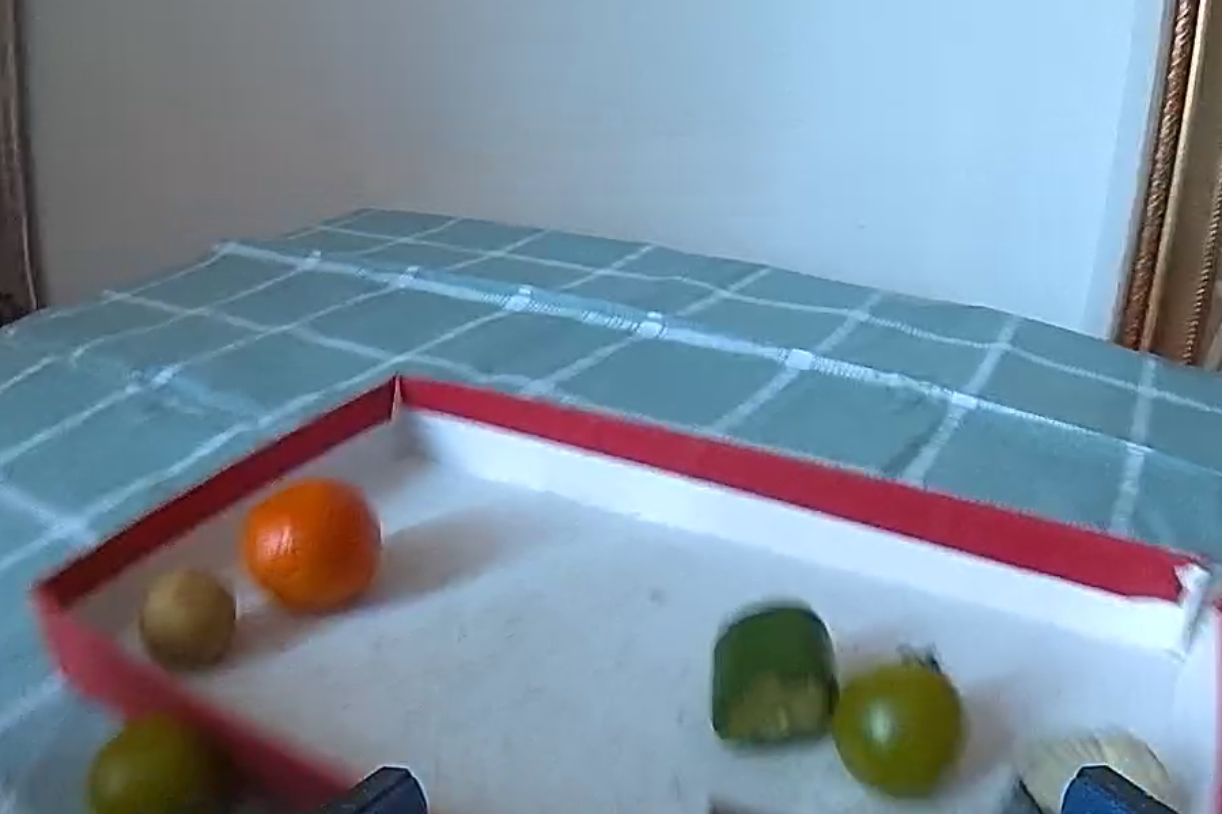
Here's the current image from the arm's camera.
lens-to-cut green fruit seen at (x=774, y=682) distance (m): 0.253
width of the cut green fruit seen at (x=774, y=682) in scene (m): 0.031
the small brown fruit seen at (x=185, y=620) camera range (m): 0.256
